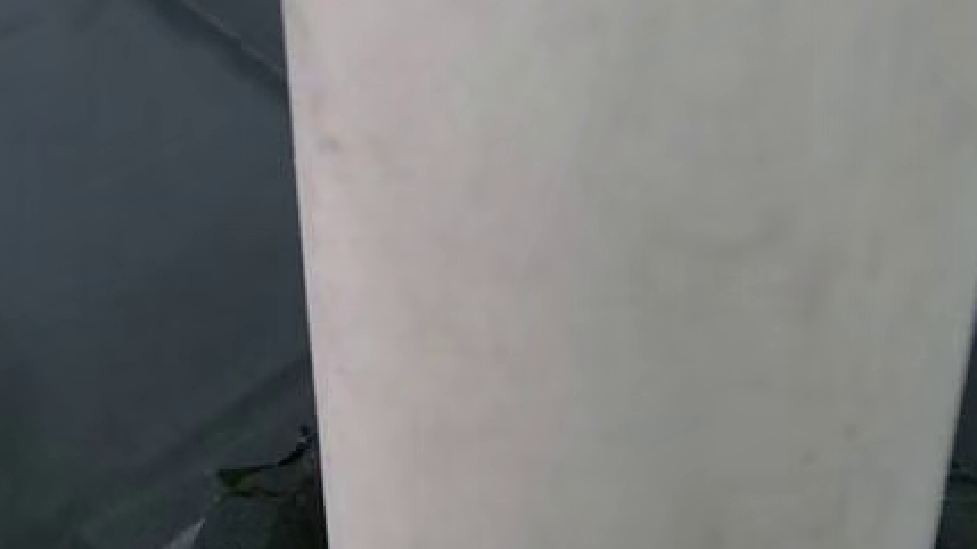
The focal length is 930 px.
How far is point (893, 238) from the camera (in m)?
0.05
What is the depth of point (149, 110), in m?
0.29
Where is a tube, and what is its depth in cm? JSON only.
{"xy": [631, 354], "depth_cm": 5.2}
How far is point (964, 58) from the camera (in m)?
0.05
